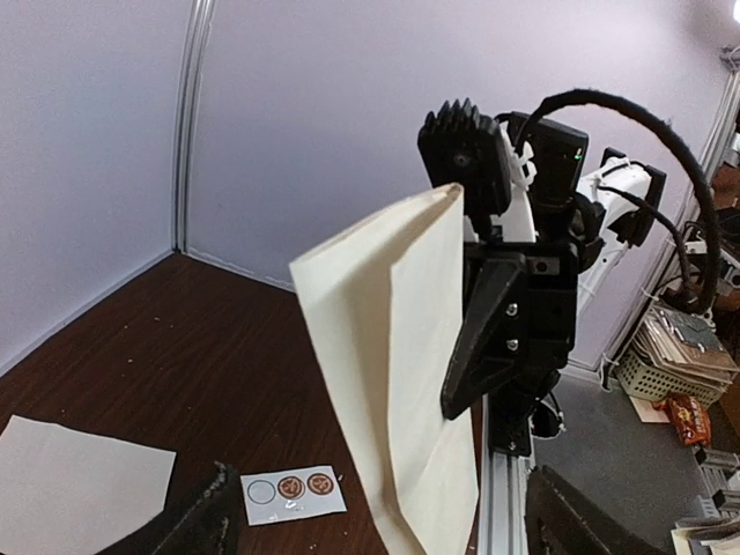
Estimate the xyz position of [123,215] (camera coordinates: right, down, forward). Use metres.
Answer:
(-0.501, -0.143, 0.636)

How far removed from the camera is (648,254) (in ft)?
2.10

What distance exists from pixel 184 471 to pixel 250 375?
0.629ft

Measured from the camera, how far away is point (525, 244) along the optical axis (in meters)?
0.20

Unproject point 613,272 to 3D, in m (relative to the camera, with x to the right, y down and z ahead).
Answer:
(0.458, -0.033, 0.675)

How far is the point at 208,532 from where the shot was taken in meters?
0.07

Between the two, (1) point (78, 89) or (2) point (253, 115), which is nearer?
(1) point (78, 89)

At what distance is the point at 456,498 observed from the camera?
0.17 metres

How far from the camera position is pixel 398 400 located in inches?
4.35

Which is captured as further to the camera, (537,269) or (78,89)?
(78,89)

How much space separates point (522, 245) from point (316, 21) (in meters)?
0.64

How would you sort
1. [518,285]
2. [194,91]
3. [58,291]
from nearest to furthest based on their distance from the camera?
[518,285], [58,291], [194,91]

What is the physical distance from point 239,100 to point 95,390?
0.59 m

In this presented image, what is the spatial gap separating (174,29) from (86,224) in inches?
16.10

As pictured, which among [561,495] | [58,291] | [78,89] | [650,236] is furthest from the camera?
[650,236]

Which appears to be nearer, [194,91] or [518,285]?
[518,285]

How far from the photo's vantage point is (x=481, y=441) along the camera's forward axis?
54.3cm

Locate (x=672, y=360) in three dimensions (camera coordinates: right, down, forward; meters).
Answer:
(0.574, 0.140, 0.611)

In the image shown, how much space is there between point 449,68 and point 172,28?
536 mm

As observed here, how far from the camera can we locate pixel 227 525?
0.08 m

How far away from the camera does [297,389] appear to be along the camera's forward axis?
1.826 feet

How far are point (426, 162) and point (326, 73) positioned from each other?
58.5cm

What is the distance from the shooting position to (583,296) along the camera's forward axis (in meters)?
0.49
